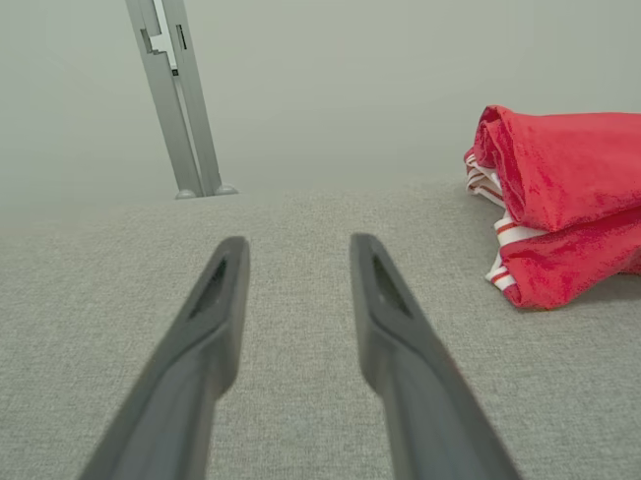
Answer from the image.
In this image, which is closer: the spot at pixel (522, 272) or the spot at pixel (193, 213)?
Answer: the spot at pixel (522, 272)
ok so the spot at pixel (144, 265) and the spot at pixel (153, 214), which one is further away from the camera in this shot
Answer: the spot at pixel (153, 214)
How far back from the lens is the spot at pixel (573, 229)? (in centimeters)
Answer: 30.0 cm
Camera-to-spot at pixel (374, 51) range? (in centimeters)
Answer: 70.5 cm
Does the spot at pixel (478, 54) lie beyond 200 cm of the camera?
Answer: no
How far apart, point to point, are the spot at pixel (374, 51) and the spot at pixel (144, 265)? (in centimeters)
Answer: 49.6 cm
